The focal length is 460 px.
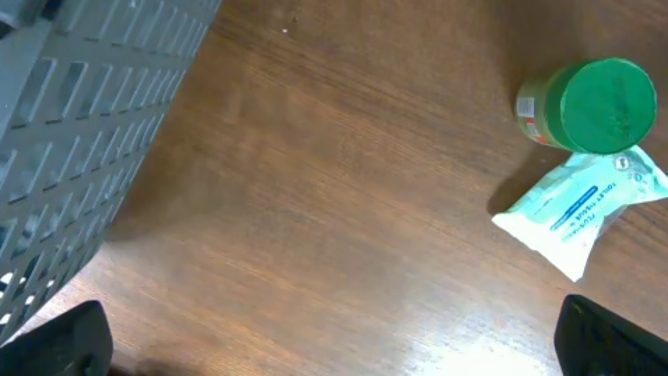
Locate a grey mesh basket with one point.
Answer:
(28, 92)

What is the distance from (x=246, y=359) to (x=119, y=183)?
200mm

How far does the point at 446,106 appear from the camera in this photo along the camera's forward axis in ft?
1.26

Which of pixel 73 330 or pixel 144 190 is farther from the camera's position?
pixel 144 190

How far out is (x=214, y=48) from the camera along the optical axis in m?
0.38

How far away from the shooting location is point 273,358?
42.9 centimetres

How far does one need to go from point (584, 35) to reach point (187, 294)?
0.41 meters

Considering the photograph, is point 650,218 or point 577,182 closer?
point 577,182

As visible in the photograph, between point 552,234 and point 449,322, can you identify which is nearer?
point 552,234

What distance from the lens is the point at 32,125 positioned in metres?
0.17

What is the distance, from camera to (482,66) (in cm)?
37.8

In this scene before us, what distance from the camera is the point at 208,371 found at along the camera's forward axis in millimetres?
433

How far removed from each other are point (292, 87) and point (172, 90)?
3.84 inches

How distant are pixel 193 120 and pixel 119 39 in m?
0.19

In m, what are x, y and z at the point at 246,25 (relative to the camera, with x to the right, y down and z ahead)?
(-0.074, -0.137, 0.377)

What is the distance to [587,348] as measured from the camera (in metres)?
0.09

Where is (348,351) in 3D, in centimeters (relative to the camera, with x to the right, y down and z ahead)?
(1.4, 15.0, 42.5)

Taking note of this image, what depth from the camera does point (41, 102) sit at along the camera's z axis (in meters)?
0.17
